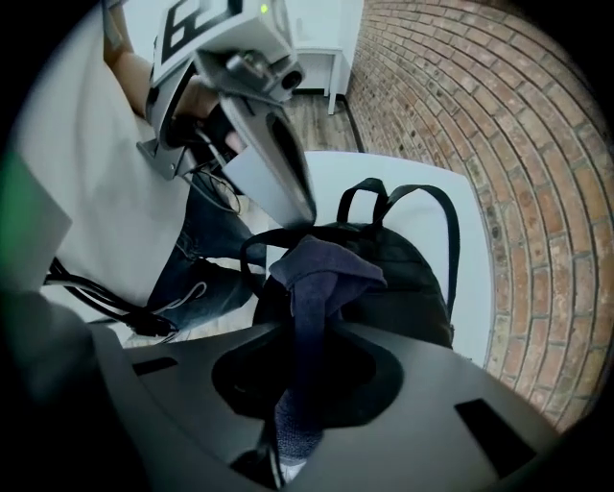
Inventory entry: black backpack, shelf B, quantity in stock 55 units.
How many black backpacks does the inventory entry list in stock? 55 units
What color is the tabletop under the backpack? The tabletop is white.
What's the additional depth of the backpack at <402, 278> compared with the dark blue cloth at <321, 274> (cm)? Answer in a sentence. How much farther the backpack at <402, 278> is than the dark blue cloth at <321, 274> from the camera: 8.5 centimetres.
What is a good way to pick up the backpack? Lift it by its top handle
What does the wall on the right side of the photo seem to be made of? The wall seems to be made of reddish-brown bricks.
